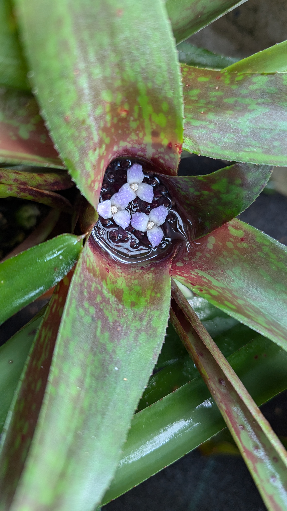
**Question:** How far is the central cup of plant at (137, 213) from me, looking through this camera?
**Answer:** Depth: 0.205 m.

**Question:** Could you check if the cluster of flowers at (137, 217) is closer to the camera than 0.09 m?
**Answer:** no

